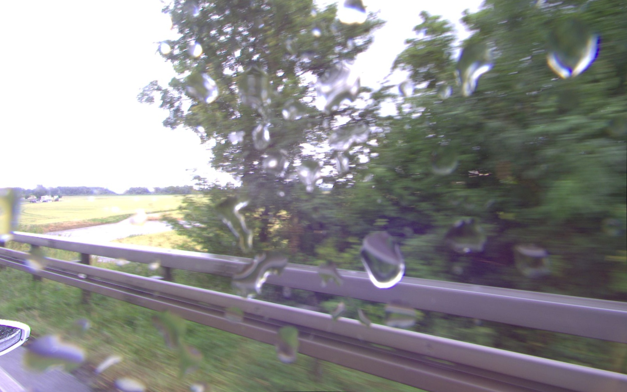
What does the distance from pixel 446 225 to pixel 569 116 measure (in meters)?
1.81

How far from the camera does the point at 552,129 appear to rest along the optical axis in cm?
330

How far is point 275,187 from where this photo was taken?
5.58 metres

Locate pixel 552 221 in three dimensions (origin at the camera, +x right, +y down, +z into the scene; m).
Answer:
(2.71, 0.22, 3.64)

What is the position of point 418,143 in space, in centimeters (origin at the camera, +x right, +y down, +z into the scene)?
(179, -96, 548)

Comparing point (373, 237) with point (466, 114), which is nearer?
point (466, 114)

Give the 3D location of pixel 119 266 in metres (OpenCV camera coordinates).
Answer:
(-4.55, 1.44, 7.48)

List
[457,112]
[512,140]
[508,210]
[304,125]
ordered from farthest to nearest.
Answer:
[304,125] > [457,112] > [508,210] > [512,140]

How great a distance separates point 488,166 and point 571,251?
1.24 meters

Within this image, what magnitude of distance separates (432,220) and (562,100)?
2.09 metres

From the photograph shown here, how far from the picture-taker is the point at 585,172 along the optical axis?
3.55 m

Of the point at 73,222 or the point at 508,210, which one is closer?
the point at 508,210

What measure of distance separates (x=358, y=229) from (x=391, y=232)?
137 cm

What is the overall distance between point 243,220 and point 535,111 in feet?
13.4

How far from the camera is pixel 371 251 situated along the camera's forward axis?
14.2 feet

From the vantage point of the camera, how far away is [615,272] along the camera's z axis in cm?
329

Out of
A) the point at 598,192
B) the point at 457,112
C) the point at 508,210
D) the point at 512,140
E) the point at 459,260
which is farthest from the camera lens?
the point at 459,260

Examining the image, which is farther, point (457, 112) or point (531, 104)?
point (457, 112)

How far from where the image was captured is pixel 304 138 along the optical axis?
15.9 ft

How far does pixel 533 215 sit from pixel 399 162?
1954 mm

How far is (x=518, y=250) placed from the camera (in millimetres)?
4955

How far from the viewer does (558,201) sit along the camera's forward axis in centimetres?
327

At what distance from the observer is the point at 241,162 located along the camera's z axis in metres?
6.51
